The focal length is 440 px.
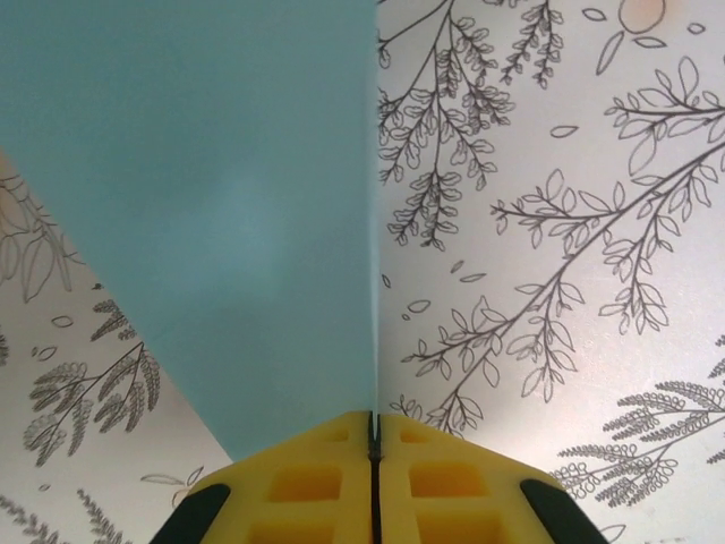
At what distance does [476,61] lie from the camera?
0.313 ft

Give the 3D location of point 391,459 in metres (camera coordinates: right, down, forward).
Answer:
(0.004, 0.030, 0.070)

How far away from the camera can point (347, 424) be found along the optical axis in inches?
3.28

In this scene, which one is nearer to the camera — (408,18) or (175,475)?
(408,18)

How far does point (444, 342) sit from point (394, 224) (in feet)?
0.10

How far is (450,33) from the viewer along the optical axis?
95 mm

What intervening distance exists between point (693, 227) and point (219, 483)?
0.355ft

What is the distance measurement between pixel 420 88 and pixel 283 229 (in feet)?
0.14

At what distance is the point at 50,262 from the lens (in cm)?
11.1

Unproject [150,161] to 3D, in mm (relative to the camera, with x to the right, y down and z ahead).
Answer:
(-50, -26, 101)

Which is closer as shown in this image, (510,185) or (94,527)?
(510,185)

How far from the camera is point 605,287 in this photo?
0.10 meters

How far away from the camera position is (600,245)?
0.327ft

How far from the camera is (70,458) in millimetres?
120

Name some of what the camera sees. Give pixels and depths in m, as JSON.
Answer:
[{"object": "paper plane", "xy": [227, 204], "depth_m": 0.101}, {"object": "floral tabletop", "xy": [544, 227], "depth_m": 0.100}]

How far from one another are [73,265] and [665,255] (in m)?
0.14

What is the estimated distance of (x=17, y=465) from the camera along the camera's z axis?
4.77 inches
